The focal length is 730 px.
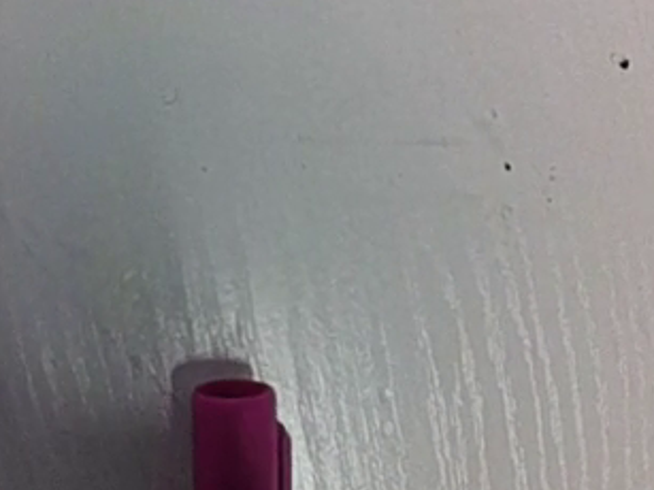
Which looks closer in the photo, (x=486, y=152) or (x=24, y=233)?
(x=24, y=233)

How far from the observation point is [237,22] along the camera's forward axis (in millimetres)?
94

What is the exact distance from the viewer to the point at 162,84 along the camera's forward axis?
0.299 feet

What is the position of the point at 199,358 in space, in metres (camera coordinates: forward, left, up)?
(0.096, 0.017, -0.015)

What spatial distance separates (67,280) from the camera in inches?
3.50

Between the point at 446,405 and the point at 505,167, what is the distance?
0.038 m

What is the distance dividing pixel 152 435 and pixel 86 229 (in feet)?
0.097

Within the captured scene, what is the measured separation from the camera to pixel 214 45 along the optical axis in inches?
3.67

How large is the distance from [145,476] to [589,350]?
0.076m

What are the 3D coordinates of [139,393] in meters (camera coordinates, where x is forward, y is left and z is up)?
(0.093, 0.025, -0.020)

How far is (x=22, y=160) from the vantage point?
0.281ft

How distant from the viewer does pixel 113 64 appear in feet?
0.291

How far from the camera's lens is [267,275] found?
0.323 feet

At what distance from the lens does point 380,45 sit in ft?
0.334

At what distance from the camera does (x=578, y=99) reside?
0.115m

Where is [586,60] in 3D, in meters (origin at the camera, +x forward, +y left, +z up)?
(0.116, -0.045, 0.031)

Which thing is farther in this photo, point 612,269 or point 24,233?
point 612,269

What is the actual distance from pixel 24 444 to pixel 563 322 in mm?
86

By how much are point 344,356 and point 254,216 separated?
24 mm
